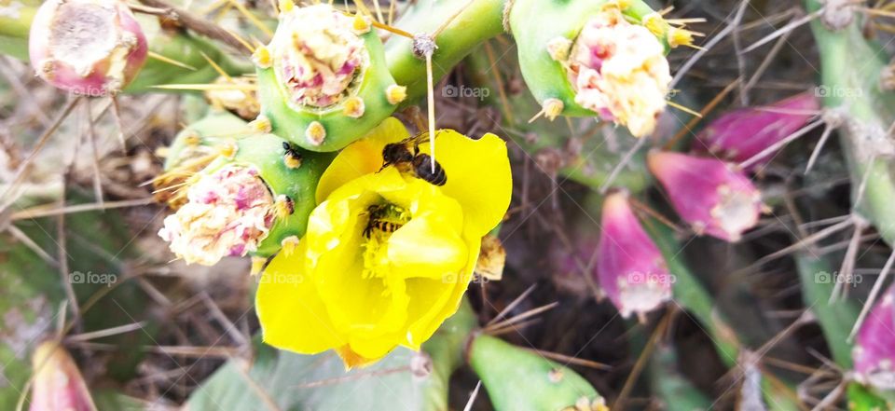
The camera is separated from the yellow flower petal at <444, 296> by 8.9 inches.
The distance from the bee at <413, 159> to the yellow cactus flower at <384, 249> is 0.8 inches.
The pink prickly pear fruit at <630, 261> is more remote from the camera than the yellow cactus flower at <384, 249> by 2.7 inches.
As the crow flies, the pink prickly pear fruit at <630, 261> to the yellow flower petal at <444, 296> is 3.7 inches.
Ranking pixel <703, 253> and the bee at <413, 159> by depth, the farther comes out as pixel <703, 253>.
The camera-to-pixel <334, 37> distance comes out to 8.2 inches.
